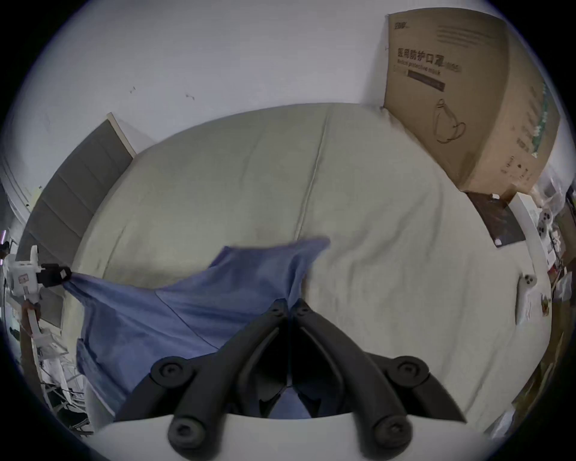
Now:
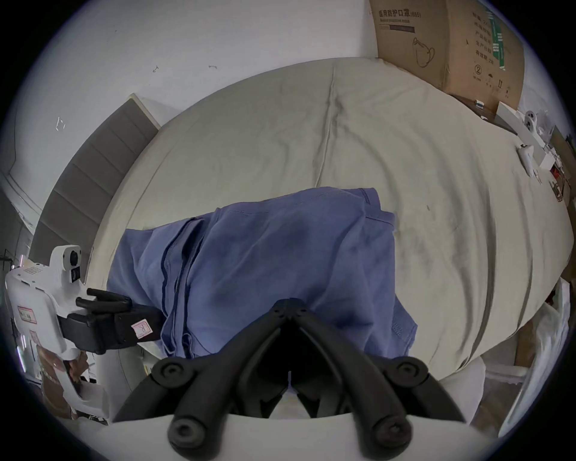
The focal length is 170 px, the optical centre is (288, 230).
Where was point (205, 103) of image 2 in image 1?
[173, 149]
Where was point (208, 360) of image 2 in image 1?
on the gripper
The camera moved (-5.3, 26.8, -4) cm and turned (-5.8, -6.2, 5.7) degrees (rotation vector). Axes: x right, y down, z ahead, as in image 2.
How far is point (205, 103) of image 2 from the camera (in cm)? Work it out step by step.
Match in image 1: (173, 149)
Lens distortion: too large to triangulate
Depth: about 62.4 cm
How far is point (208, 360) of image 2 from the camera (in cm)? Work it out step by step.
Match in image 1: it moves with the camera, so can't triangulate
Depth: about 4.8 cm
